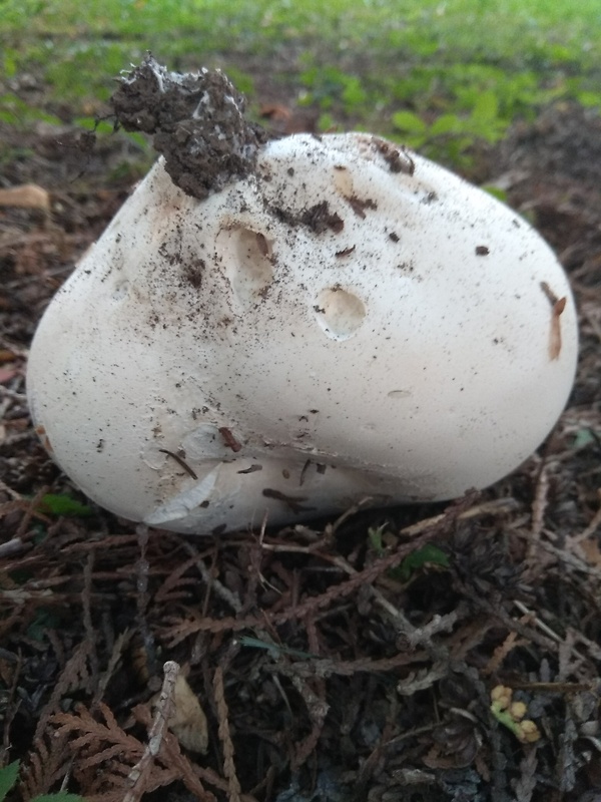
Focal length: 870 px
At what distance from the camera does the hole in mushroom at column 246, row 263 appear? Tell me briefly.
About 35.1 centimetres.

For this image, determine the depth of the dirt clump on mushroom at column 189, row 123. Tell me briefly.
Close to 33.9 centimetres.

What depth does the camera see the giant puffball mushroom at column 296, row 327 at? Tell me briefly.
34.4 centimetres.

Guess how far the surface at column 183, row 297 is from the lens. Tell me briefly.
Maybe 35.1 centimetres.

